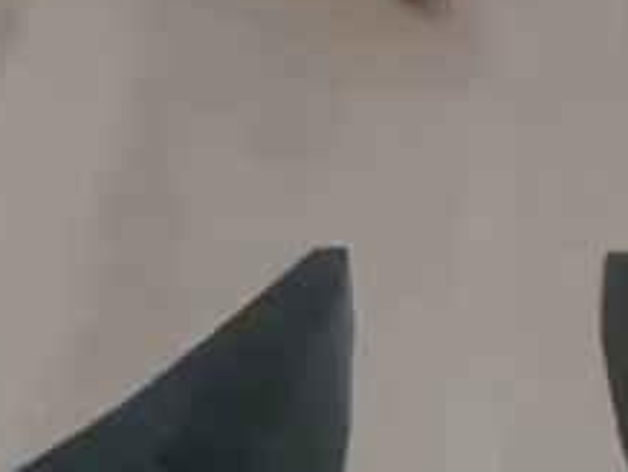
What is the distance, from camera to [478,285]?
1.044 ft

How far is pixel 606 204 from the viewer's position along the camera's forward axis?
12.93 inches

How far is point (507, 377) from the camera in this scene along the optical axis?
0.308 metres

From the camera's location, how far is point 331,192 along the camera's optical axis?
32.9cm

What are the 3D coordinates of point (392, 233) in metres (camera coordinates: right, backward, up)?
(0.027, -0.324, 0.001)

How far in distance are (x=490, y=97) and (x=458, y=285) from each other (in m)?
0.074

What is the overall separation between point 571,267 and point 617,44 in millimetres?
94

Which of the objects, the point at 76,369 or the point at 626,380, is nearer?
the point at 626,380

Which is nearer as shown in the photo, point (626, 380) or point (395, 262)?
point (626, 380)

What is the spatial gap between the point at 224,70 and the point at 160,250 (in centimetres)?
7.1

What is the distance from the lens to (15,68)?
343 mm

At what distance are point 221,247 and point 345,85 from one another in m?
0.076

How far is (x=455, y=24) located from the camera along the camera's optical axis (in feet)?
1.157

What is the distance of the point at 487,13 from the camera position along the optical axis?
0.354 metres

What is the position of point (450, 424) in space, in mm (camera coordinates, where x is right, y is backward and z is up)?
(44, -303, -59)

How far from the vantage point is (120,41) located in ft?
1.140

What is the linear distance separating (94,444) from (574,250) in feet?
0.909

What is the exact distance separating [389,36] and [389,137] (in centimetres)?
4.2

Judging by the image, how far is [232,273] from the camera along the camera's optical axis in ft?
1.045

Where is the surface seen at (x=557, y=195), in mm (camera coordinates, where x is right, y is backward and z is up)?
(86, -329, 15)
